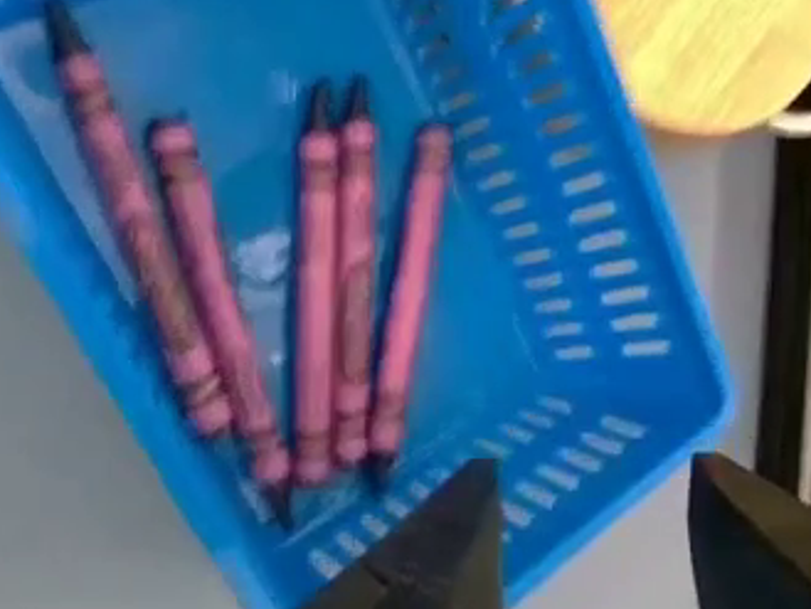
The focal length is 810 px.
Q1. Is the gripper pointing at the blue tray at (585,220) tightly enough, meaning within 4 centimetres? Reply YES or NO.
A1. YES

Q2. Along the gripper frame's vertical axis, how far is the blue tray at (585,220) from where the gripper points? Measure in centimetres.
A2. up 2.2

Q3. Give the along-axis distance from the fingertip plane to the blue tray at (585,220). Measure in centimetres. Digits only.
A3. 9.1

